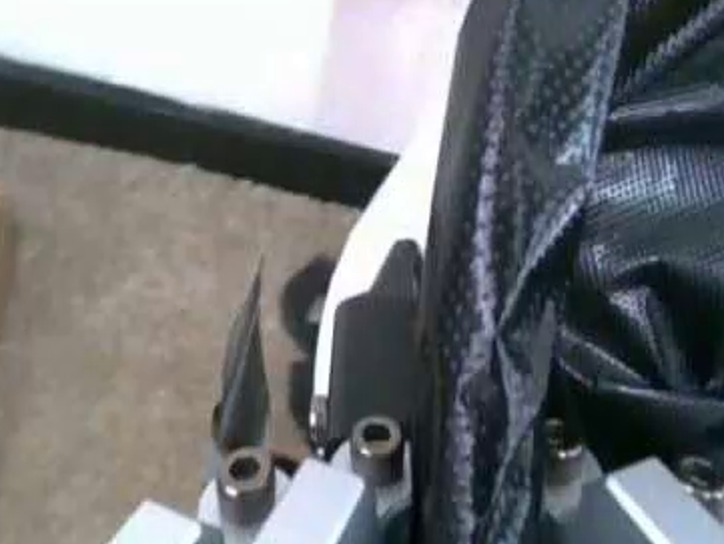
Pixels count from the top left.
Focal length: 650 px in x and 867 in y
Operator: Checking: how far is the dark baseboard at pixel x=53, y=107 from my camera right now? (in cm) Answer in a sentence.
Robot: The depth of the dark baseboard at pixel x=53, y=107 is 47.4 cm.
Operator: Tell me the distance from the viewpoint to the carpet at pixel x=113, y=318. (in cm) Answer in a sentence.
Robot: The camera sees the carpet at pixel x=113, y=318 at a depth of 45.3 cm.
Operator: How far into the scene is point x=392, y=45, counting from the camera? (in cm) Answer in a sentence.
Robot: Relative to the camera, point x=392, y=45 sits at a depth of 44.3 cm.
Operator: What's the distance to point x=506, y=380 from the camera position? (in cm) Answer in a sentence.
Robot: From the look of it, point x=506, y=380 is 8.2 cm from the camera.
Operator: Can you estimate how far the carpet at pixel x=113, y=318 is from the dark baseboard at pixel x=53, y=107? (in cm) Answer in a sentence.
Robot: As the crow flies, the dark baseboard at pixel x=53, y=107 to the carpet at pixel x=113, y=318 is 12.7 cm.
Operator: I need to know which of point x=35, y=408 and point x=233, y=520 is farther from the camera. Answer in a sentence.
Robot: Checking point x=35, y=408 against point x=233, y=520, the farther from the camera turns out to be point x=35, y=408.
